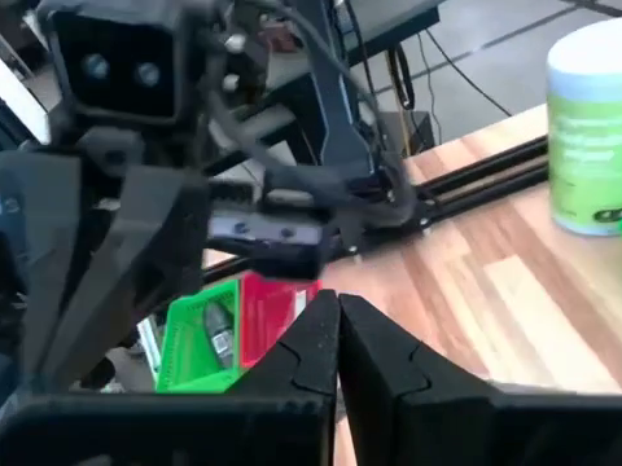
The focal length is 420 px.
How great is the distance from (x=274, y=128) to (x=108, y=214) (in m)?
0.795

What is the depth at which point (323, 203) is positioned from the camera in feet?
0.603

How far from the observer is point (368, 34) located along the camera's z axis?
88.6cm

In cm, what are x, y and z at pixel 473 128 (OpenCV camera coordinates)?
(81.4, -52.4, 213.6)

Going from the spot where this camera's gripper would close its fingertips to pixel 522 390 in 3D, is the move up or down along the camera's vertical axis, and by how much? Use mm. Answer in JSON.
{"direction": "down", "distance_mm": 135}

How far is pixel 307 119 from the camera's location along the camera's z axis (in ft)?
3.018

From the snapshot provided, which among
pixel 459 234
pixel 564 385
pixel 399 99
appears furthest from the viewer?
pixel 399 99

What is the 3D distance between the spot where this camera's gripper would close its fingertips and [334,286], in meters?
0.497

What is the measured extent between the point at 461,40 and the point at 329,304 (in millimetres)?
3275

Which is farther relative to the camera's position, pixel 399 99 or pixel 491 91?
pixel 491 91

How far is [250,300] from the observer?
584 millimetres

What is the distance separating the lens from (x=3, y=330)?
2.066 feet

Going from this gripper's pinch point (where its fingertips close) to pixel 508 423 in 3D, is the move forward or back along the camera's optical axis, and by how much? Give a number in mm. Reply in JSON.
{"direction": "back", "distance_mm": 74}

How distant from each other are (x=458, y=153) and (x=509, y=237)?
21.3 centimetres

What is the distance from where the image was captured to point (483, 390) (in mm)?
58

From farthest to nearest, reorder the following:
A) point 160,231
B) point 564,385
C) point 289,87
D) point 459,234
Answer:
point 289,87, point 459,234, point 564,385, point 160,231

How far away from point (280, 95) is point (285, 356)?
918mm

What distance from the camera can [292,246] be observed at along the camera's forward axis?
18.9 cm

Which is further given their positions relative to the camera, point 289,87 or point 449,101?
point 449,101

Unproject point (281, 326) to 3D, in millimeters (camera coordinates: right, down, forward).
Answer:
(-41, 129, 579)

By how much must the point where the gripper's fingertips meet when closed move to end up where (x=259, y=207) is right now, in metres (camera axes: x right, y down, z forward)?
(-0.029, -0.030, 0.071)

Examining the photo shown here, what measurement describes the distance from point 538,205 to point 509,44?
2529 millimetres

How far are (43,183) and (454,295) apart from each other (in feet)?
1.559

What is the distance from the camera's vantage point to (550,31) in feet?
8.472

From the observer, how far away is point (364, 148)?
0.515m

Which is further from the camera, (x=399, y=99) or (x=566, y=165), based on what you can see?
(x=399, y=99)

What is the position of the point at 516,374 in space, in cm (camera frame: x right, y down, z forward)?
(20.7, 14.3, 42.8)
